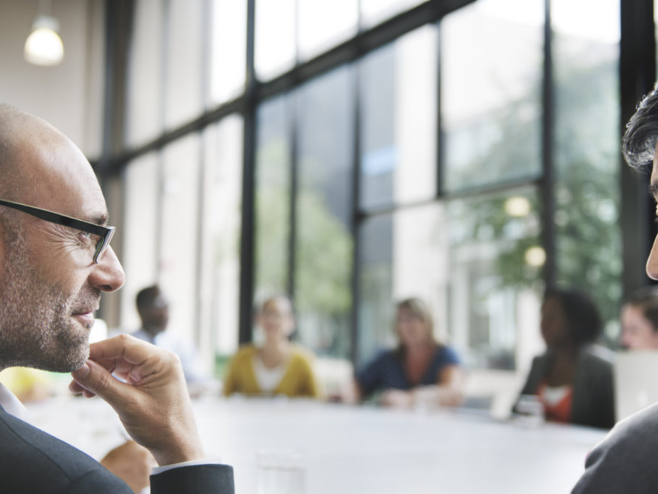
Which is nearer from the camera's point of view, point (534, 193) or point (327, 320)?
point (534, 193)

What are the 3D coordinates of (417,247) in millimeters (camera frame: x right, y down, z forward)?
(645, 5, 5066)

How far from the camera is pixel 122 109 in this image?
31.4ft

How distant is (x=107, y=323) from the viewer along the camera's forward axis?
9.00 m

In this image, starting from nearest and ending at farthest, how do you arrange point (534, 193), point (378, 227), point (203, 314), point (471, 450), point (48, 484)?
point (48, 484) < point (471, 450) < point (534, 193) < point (378, 227) < point (203, 314)

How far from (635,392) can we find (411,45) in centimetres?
347

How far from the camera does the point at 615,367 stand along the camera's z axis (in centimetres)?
240

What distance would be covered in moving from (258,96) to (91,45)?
487 cm

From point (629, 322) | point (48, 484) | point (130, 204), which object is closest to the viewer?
point (48, 484)

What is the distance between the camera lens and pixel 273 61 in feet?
21.0

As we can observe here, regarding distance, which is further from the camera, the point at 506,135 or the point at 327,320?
the point at 327,320

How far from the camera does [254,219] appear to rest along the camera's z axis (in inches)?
257

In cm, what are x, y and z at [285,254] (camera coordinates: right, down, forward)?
(-39, 7, 621)

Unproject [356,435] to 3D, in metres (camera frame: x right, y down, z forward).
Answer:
(0.10, 0.72, 2.66)

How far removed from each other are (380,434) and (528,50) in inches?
105

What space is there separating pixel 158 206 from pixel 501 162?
5214 mm

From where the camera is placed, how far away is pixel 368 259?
18.1 feet

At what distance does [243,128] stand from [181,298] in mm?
2163

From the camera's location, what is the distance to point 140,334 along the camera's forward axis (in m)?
3.89

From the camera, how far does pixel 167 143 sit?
831 centimetres

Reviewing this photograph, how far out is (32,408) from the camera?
3179 mm

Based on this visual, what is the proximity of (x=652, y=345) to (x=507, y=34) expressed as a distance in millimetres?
2280
